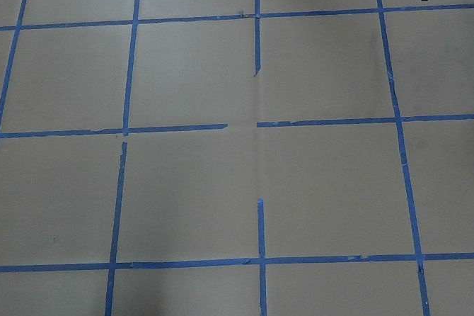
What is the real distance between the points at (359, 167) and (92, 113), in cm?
49.2
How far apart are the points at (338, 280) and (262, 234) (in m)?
0.138
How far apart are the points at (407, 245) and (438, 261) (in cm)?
5.1
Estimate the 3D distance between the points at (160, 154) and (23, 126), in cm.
26.5
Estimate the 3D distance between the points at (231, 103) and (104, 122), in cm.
23.5
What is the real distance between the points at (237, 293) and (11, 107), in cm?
54.6
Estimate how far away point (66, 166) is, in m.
0.870
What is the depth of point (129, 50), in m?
0.966
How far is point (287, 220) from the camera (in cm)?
81.1
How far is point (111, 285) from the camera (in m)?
0.781
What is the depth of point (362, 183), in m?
0.831
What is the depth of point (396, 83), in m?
0.903
